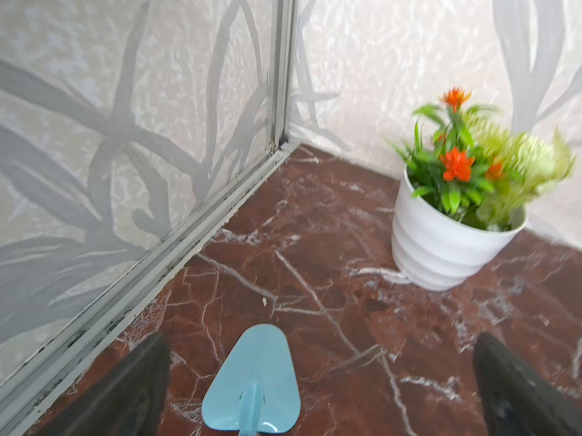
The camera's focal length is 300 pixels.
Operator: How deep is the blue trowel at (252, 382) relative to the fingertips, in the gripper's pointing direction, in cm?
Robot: Approx. 8.1 cm.
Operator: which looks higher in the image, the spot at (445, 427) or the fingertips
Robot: The fingertips.
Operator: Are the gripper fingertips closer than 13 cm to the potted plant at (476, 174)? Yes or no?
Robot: No.
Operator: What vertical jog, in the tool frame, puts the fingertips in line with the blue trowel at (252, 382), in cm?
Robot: 15.0 cm down.
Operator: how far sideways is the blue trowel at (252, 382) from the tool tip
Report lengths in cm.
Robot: 5.6 cm left.
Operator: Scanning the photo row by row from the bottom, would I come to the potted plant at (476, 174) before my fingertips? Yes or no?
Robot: No.
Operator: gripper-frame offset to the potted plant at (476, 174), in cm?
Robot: 13.8 cm right, 3.0 cm down and 18.3 cm forward.
